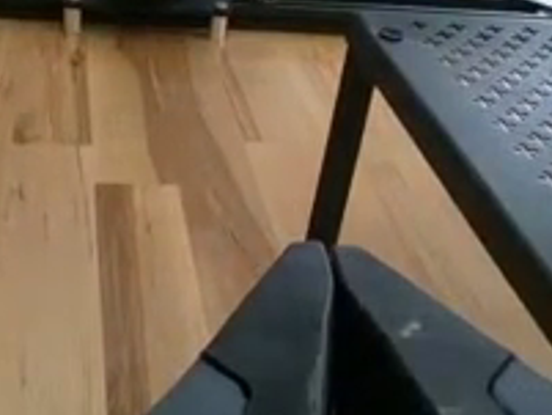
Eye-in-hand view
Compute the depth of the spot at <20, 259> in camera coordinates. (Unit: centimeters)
40.1
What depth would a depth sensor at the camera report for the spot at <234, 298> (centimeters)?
40.1
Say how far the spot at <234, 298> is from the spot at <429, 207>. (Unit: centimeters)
14.1
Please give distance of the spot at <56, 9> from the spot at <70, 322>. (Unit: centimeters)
32.7
